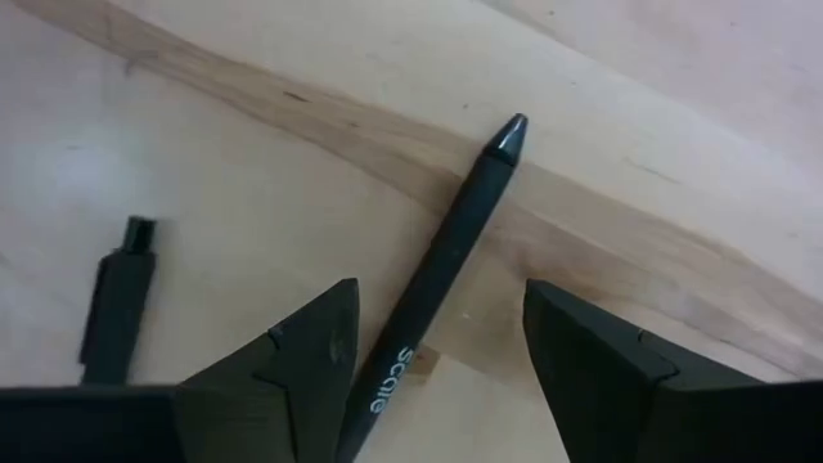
### I need to point straight at the black pen. How much left/right, how much up/down in cm?
0.3 centimeters left, then 0.6 centimeters up

### Along the viewing direction, how far away is the black pen in cm?
10.7 centimeters

